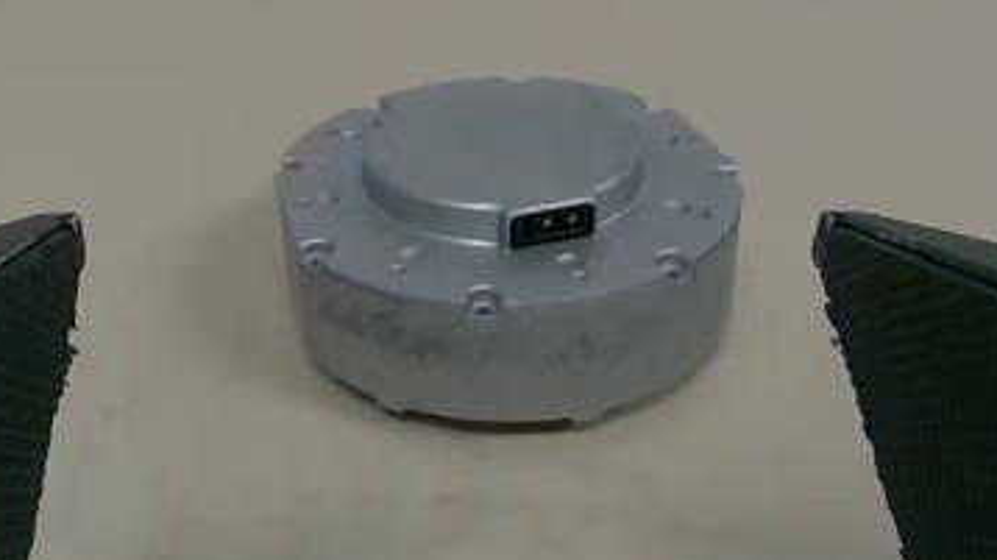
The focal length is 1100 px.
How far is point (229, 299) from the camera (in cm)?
24.1
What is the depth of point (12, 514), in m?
0.082
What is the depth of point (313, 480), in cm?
19.1
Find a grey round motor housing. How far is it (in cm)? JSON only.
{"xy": [508, 243], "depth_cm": 19.2}
